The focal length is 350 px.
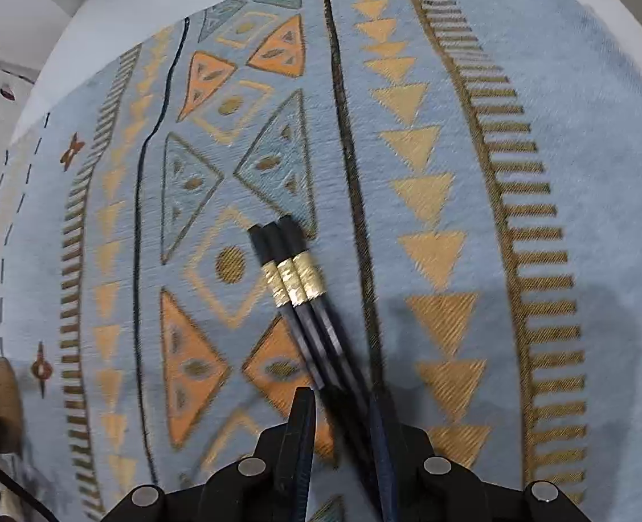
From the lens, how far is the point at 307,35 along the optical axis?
20.6 centimetres

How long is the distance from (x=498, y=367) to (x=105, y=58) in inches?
18.62

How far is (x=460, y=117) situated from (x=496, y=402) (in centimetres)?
12.9

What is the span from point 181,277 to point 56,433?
0.173m

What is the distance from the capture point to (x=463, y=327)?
12.9cm

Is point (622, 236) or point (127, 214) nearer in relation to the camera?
point (622, 236)

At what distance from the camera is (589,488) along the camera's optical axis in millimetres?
93

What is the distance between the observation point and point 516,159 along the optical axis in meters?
0.138

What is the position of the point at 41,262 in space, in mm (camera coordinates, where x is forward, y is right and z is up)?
(230, -237, 9)

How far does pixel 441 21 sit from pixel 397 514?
0.825ft

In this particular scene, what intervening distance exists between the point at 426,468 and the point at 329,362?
74 mm

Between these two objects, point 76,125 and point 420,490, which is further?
point 76,125

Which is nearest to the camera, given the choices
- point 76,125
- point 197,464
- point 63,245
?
point 197,464

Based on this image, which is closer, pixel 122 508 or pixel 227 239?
pixel 122 508

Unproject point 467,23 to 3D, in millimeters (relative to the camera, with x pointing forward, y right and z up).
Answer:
(174, 90, 158)

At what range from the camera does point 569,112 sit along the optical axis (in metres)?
0.135

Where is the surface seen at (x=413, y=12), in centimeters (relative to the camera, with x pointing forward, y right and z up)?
(18.8, 5.9, 17.1)

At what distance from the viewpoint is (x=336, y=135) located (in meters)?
0.166

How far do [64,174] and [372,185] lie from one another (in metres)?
0.284

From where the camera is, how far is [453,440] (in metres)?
0.119

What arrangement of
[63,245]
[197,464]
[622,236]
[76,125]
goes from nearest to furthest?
[622,236] < [197,464] < [63,245] < [76,125]

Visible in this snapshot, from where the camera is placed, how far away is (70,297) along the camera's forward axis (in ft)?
0.668

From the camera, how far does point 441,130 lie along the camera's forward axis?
15.1 centimetres
